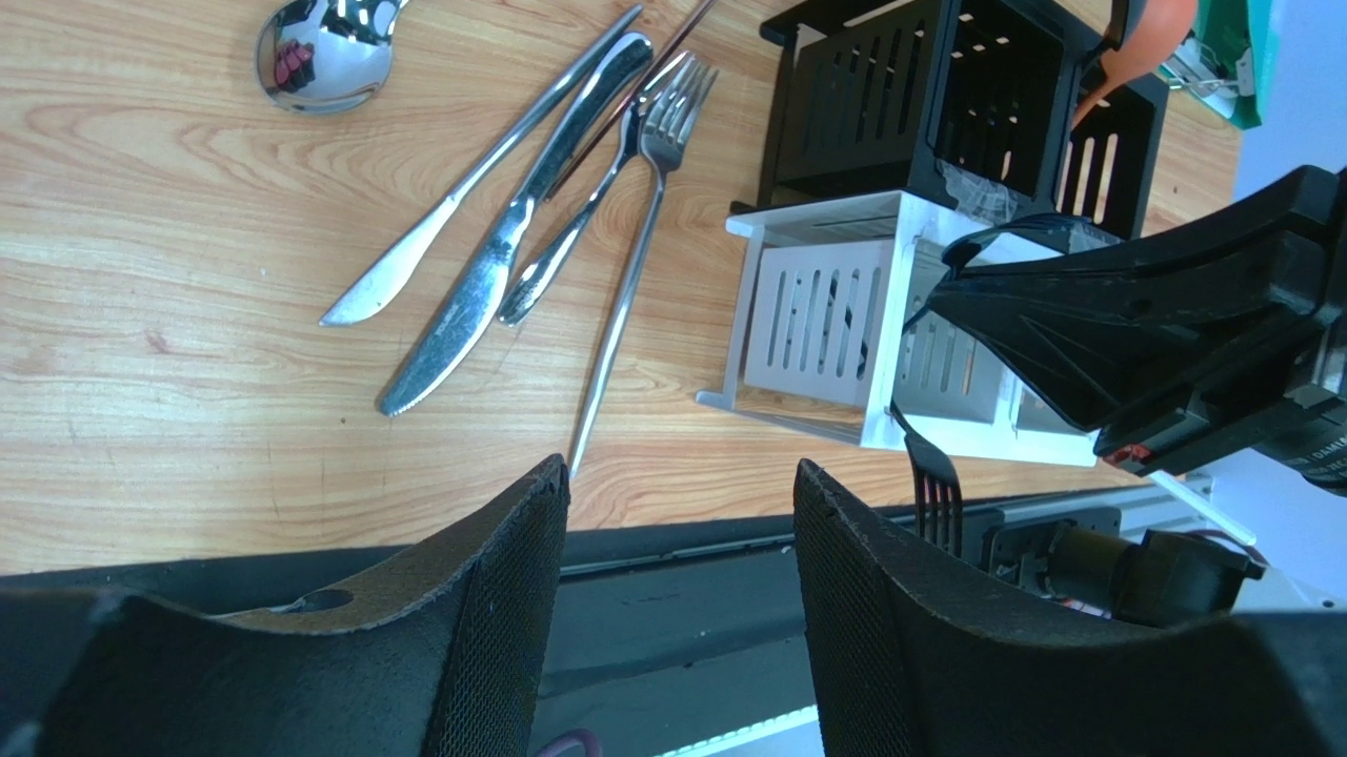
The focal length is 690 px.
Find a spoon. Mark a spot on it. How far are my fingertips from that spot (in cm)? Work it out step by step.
Where the fingertips would meet: pixel (679, 472), depth ≈ 14.9 cm
Spoon: pixel (324, 40), depth ≈ 25.0 cm
Ahead = object depth - fingertip depth = 25.0 - 14.9 = 10.1 cm
Right of the fingertips ≈ -13.2 cm
Down from the fingertips ≈ -14.6 cm
Distance = √(ahead² + right² + down²) = √(10.1² + (-13.2)² + (-14.6)²) = 22.1 cm
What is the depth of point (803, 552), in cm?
13.1
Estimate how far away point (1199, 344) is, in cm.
21.0
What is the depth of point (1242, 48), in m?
0.599
